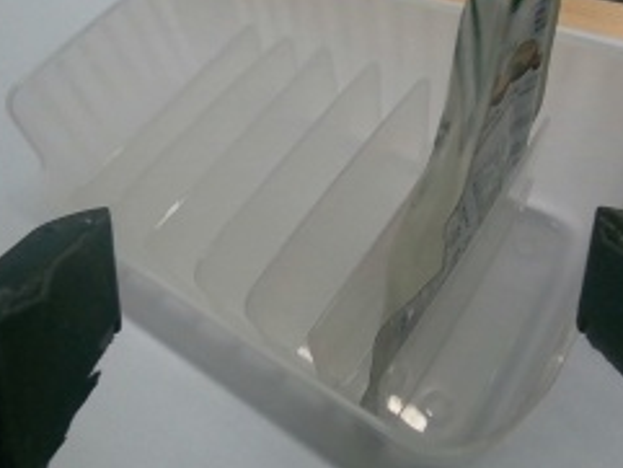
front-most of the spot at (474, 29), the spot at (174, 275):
The spot at (474, 29).
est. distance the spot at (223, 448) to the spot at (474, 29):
0.183 meters.
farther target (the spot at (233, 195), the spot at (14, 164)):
The spot at (14, 164).
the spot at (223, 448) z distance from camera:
0.231 meters.
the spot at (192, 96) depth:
0.266 meters.
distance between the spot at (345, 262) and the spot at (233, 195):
0.056 meters.
